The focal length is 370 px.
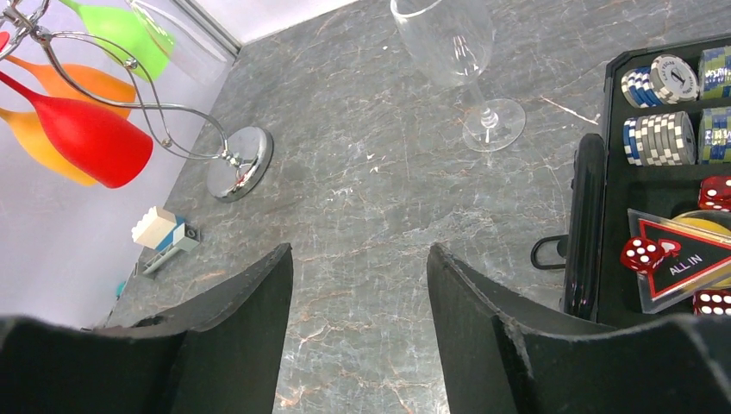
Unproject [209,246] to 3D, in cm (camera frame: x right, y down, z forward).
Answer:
(-24.9, 6.1, 60.1)

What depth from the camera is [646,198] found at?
25.5 cm

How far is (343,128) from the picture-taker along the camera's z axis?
1.786 feet

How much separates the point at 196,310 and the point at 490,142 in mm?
370

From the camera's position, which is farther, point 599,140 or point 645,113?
point 645,113

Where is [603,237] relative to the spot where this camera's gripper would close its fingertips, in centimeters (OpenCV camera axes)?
(16.1, 0.3, 9.6)

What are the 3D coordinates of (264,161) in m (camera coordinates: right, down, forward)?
(-0.162, -0.076, 0.608)

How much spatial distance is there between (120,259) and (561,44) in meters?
0.86

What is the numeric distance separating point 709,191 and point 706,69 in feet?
0.29

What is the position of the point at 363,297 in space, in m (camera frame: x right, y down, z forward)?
(0.000, 0.096, 0.399)

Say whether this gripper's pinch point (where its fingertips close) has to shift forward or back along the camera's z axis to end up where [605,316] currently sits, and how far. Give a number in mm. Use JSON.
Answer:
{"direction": "forward", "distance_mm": 70}

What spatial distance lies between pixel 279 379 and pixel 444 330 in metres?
0.35

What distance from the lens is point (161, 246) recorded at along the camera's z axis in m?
0.66

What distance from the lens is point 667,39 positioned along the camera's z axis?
340 mm

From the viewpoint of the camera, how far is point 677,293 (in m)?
0.22

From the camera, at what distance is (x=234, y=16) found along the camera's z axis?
0.86m

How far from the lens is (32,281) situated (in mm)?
661

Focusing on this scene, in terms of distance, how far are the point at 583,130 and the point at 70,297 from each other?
34.70 inches

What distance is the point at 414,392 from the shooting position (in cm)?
32.7

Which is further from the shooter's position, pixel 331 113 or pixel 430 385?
pixel 331 113

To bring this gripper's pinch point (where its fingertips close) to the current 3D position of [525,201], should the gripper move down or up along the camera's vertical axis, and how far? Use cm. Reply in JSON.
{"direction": "up", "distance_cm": 2.3}

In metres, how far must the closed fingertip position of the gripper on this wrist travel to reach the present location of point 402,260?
0.25

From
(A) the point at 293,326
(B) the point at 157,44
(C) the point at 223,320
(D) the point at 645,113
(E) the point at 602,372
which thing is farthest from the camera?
(B) the point at 157,44

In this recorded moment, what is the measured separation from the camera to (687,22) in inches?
13.25

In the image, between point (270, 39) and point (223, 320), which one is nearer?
point (223, 320)

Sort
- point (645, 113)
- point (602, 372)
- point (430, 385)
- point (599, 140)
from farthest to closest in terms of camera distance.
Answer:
point (430, 385)
point (645, 113)
point (599, 140)
point (602, 372)
